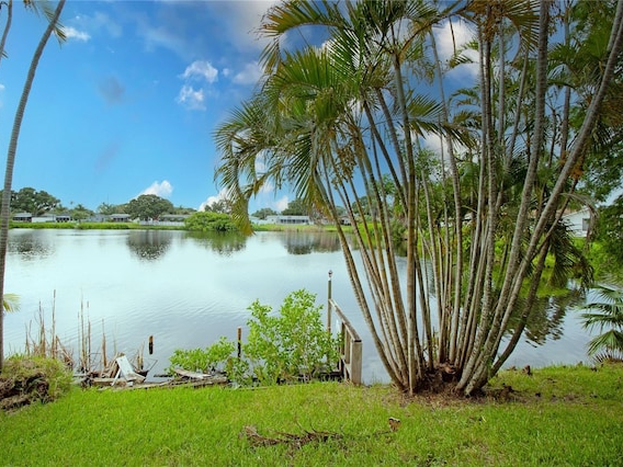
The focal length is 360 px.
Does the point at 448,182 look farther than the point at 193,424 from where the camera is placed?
Yes

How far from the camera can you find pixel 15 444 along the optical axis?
263cm

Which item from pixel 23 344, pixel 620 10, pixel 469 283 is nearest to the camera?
pixel 620 10

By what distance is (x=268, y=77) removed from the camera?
310 cm

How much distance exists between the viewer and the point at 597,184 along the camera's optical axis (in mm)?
5060

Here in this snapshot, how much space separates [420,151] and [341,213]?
1.23m

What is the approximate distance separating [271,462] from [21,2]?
4.70 meters

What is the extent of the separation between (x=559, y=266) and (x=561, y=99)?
198 centimetres

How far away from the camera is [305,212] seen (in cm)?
375

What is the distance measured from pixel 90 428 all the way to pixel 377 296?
287 cm

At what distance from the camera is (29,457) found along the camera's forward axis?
2.44 m

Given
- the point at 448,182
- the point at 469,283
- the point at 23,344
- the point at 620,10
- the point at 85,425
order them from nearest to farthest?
the point at 620,10 < the point at 85,425 < the point at 469,283 < the point at 448,182 < the point at 23,344

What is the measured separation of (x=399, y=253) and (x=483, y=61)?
63.9 feet

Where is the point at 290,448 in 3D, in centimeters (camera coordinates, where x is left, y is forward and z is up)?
(15, 252, -153)

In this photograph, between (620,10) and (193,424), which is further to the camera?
(193,424)

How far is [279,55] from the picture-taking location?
3.04m

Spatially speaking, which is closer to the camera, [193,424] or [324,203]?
[193,424]

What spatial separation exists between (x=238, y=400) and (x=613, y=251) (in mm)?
5318

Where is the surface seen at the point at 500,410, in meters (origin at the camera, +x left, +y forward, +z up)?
(-1.64, 3.14, -1.53)

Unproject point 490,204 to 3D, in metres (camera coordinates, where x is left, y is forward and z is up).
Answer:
(-1.60, 3.22, 0.26)

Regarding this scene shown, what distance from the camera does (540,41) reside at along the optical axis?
2564 mm

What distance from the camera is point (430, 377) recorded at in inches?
145

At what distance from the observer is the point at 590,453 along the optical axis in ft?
7.73
